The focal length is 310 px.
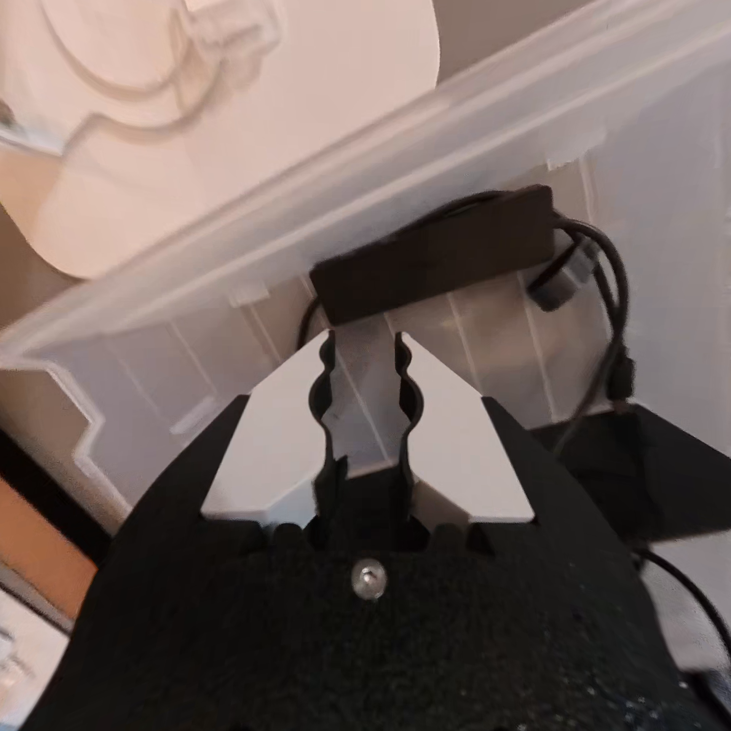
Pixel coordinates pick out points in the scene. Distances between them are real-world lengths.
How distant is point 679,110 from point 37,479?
0.440m

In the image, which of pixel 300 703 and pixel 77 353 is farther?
pixel 77 353

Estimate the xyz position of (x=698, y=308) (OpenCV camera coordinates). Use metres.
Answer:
(0.164, -0.028, 0.151)

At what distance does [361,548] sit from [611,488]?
0.411 feet

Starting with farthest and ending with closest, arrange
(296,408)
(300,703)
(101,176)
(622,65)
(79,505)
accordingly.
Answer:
(79,505), (101,176), (622,65), (296,408), (300,703)

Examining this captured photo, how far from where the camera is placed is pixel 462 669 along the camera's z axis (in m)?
0.041

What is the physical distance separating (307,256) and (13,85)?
0.147m

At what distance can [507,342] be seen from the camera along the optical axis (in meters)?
0.167

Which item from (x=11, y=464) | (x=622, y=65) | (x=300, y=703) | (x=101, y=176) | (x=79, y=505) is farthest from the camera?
(x=79, y=505)

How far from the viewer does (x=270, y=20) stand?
0.406 feet

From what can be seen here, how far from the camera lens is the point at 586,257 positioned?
0.448 feet

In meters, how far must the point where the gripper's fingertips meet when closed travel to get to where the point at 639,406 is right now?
0.158

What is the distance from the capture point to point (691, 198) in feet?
0.443

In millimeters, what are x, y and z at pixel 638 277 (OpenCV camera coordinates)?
(132, -43, 149)

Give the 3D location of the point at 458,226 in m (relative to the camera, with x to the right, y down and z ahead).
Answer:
(0.040, -0.060, 0.132)

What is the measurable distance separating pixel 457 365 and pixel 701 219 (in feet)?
0.406

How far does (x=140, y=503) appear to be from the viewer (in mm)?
64

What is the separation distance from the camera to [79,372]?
0.344 feet

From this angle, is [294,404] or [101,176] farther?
[101,176]

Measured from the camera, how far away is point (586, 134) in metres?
0.131

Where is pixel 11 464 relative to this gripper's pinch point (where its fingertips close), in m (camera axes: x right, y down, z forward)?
(-0.265, 0.089, 0.077)

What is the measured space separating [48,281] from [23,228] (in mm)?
29

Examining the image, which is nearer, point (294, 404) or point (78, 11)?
point (294, 404)

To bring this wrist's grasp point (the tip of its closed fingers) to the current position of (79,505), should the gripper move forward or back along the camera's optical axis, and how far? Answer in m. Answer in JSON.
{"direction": "forward", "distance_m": 0.097}

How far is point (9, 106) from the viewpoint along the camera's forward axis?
14.1 centimetres

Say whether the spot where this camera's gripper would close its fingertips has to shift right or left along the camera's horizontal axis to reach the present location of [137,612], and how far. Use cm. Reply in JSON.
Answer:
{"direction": "left", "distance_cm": 3.6}

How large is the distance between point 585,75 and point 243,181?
0.152 metres
